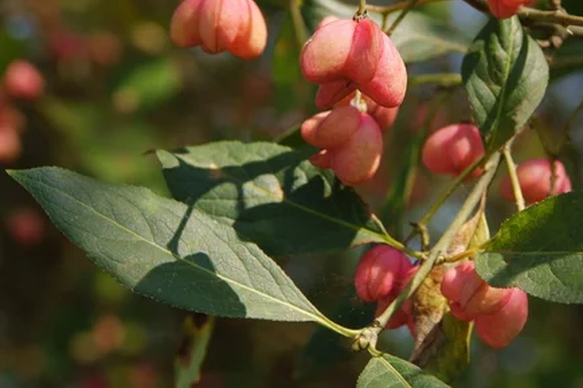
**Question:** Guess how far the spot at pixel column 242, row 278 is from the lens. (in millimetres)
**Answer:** 190

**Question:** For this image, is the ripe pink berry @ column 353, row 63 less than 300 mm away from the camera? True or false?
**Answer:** true

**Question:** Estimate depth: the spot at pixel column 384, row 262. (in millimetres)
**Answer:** 197

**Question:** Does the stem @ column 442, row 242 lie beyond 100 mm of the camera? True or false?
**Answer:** true

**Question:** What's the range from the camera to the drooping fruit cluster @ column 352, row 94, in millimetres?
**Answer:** 200

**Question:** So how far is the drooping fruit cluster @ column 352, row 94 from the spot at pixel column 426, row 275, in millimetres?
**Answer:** 27

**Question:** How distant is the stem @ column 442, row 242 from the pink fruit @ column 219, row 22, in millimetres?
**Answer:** 46

